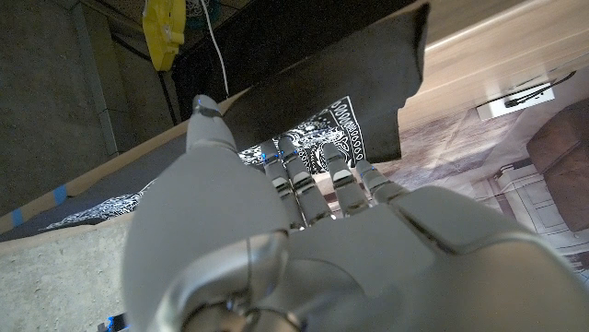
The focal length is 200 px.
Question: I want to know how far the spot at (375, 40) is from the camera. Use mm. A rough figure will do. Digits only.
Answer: 108

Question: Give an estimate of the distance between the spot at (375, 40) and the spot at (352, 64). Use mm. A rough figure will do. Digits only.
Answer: 15

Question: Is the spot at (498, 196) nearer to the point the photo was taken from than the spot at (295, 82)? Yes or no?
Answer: No

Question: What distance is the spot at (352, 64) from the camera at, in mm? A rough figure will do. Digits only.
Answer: 118

